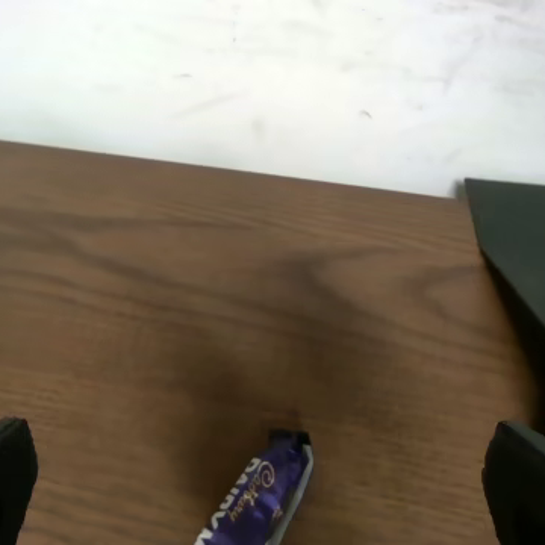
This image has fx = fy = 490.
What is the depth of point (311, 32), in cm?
36.5
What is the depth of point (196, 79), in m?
0.41
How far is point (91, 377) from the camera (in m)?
0.31
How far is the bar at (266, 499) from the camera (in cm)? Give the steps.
Actual size: about 3.2 cm
Opposite edges: (238, 480), (290, 516)
Size in pixels = sqrt((290 - 238)^2 + (516 - 480)^2) = 63 px
Depth = focal length * actual size / size in pixels = 490 * 3.2 / 63 = 24.9 cm
